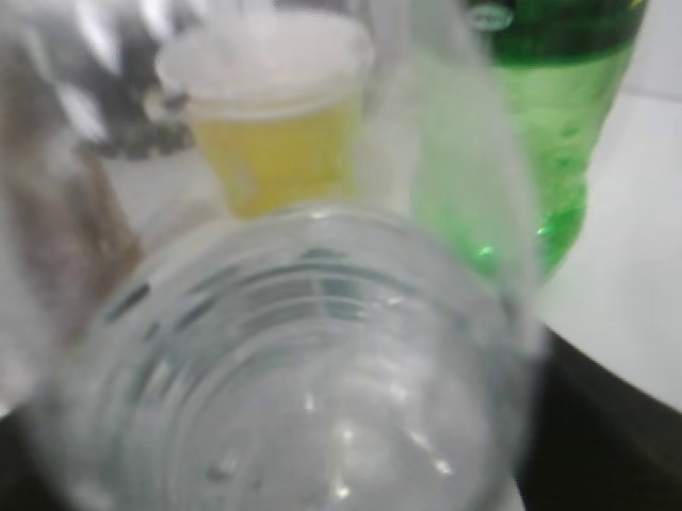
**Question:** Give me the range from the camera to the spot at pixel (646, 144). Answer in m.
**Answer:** approximately 0.237 m

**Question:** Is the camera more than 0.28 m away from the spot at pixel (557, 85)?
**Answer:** no

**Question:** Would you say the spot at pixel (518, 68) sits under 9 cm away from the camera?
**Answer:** no

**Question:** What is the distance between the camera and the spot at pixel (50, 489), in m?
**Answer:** approximately 0.061 m

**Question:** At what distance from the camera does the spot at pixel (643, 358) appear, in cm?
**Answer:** approximately 15.3 cm

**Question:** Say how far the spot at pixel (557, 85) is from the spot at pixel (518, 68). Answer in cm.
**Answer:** approximately 1.1 cm

